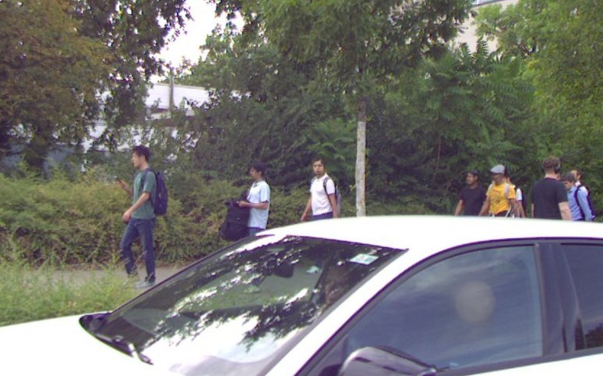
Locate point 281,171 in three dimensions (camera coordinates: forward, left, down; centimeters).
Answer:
(1381, 37, -28)

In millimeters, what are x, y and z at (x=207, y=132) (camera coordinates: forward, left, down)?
(14025, 1727, -972)

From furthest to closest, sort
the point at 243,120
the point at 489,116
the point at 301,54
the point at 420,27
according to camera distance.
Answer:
1. the point at 489,116
2. the point at 243,120
3. the point at 301,54
4. the point at 420,27

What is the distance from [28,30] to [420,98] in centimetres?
1350

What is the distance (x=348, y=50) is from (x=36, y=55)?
809 inches

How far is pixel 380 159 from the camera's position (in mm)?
15184

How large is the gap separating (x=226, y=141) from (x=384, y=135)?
311 centimetres

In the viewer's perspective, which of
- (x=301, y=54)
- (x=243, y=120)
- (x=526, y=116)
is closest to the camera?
(x=301, y=54)

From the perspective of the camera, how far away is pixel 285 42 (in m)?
7.42

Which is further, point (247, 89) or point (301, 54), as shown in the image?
point (247, 89)

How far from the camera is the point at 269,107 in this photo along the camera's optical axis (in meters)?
14.9

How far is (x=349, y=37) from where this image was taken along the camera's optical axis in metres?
6.62

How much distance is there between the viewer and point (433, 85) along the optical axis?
679 inches

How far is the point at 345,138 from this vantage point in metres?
14.2

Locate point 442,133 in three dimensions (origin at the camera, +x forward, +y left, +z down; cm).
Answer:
(1523, -268, -101)

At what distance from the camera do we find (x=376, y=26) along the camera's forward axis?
6.99 m

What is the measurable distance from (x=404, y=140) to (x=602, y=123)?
727 centimetres

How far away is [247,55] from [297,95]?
1.96 m

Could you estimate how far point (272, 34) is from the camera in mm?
7291

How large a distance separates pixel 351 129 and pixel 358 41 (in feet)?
24.5

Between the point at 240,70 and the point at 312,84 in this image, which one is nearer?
the point at 312,84

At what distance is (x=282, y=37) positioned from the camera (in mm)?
7324

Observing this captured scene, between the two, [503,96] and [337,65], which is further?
[503,96]
